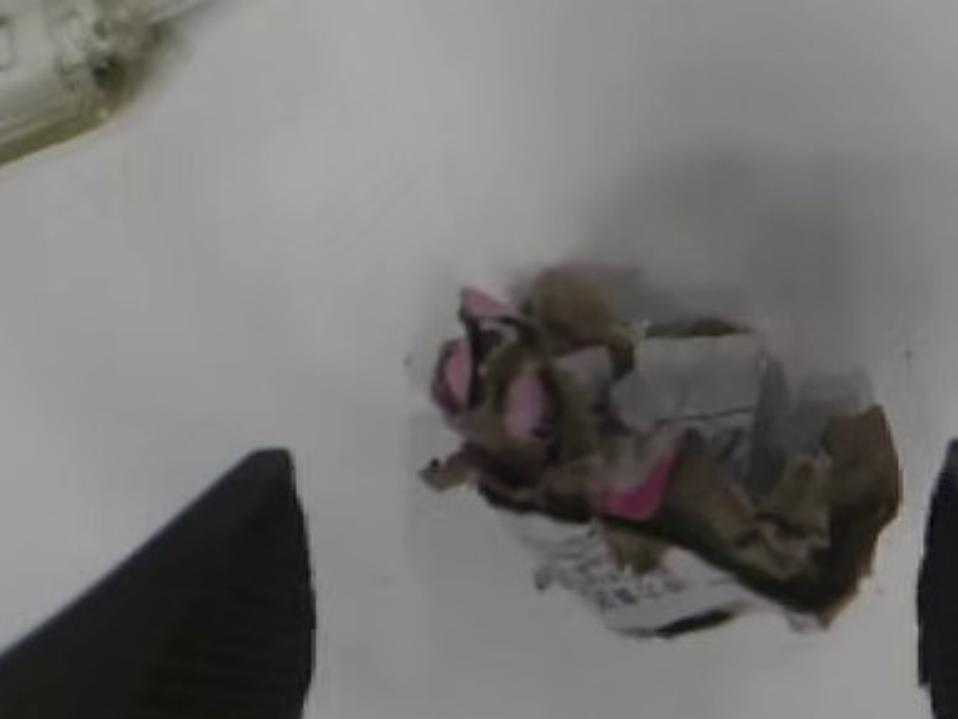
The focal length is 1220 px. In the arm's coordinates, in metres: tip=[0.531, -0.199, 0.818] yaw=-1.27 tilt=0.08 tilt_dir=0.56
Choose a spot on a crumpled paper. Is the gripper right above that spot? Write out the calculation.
Crumpled paper: pixel (665, 471)
Spot straight below the gripper: (607, 437)
Gap right in the picture ≈ 0.006 m
Gap up in the picture ≈ -0.003 m
Picture right, in the arm's axes = (cos(yaw), sin(yaw)) = (cos(-1.27), sin(-1.27)) = (0.296, -0.955)
Picture up, in the arm's axes = (-sin(yaw), cos(yaw)) = (0.955, 0.296)
Move = gap right × picture right + gap up × picture up = 0.006 × (0.296, -0.955) + (-0.003) × (0.955, 0.296) = (-0.001, -0.007) m
New position = tip + move = (0.531, -0.199) + (-0.001, -0.007) = (0.530, -0.206) m
Length of the move = √((-0.001)² + (-0.007)²) = 0.007 m
Lined up (within 0.02 m)? 0.007 < 0.02, so yes
